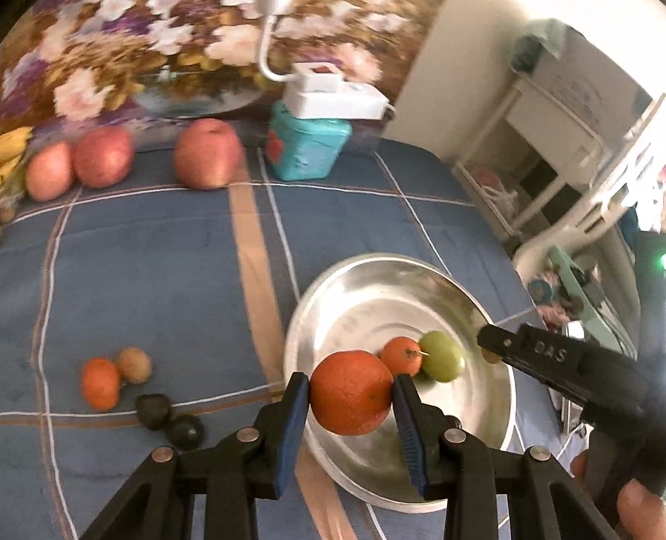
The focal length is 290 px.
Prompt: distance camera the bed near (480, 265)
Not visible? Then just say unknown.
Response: unknown

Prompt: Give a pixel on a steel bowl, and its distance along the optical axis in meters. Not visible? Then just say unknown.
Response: (343, 297), 0.248 m

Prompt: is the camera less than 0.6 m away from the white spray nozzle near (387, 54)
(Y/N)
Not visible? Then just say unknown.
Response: unknown

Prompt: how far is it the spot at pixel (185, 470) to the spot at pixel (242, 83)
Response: Approximately 0.362 m.

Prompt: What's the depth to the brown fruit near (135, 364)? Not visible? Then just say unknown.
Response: Estimated at 0.151 m.

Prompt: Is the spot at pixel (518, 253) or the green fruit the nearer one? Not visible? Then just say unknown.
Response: The green fruit sits closer.

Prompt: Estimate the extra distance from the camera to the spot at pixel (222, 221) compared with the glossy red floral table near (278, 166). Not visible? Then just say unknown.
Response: unknown

